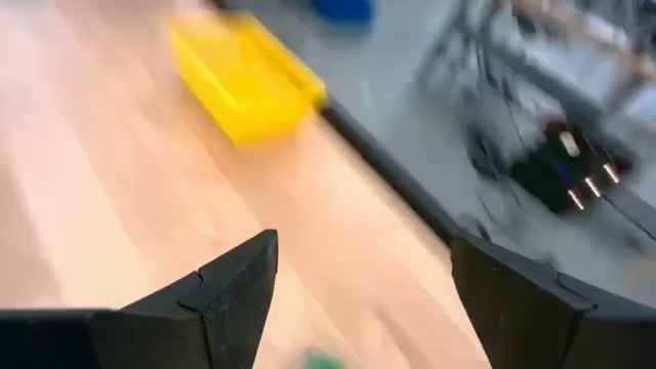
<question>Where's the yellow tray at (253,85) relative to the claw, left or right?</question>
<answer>left</answer>
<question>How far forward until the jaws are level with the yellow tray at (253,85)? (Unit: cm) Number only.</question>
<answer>33.6</answer>
